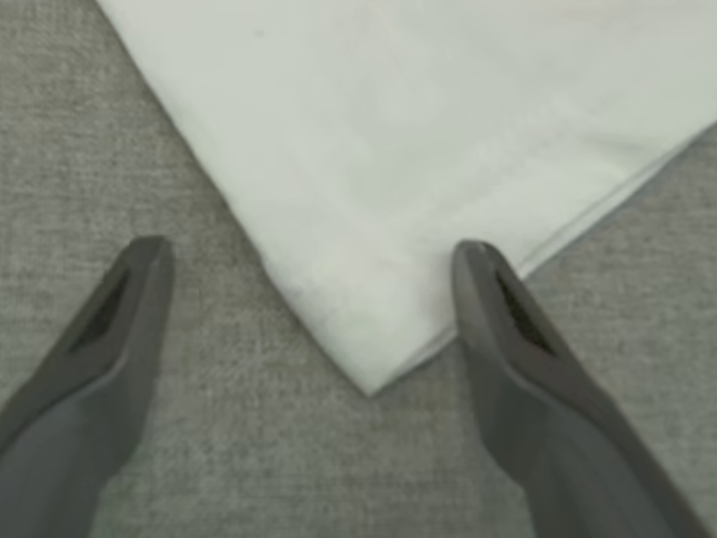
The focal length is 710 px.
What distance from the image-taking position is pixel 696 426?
110 millimetres

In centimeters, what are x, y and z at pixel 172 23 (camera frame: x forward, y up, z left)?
(10.9, 4.0, 3.0)

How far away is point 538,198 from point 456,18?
0.034 metres

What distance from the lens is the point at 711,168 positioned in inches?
4.96

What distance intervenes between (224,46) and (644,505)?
85mm

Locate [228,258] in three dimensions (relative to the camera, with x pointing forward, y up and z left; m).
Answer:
(0.101, 0.002, 0.019)

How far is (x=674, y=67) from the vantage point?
127mm

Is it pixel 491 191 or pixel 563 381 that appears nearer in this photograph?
pixel 563 381

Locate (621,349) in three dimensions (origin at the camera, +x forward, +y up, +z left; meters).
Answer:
(0.111, -0.012, -0.039)

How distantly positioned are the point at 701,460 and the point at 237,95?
3.45 inches

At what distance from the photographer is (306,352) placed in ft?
0.327

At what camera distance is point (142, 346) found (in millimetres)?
86

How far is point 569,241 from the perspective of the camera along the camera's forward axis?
4.52 inches

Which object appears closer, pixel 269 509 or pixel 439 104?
pixel 269 509

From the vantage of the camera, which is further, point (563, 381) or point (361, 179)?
point (361, 179)

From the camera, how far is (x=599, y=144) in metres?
0.120

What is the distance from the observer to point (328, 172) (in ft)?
0.351

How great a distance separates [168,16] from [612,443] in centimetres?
8.8

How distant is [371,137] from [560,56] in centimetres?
3.8

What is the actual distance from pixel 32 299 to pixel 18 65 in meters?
0.038

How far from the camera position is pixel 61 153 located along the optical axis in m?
0.100
